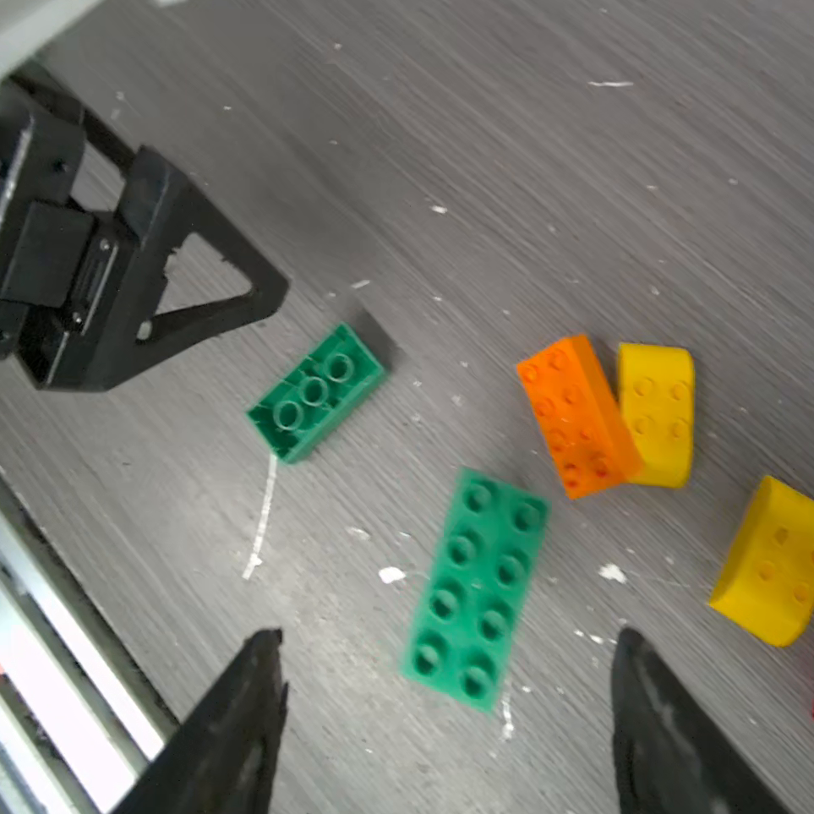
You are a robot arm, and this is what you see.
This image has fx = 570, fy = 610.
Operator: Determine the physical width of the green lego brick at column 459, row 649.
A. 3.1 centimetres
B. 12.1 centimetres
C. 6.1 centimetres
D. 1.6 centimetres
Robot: A. 3.1 centimetres
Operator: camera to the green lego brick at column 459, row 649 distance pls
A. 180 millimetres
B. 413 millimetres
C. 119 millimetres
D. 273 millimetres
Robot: A. 180 millimetres
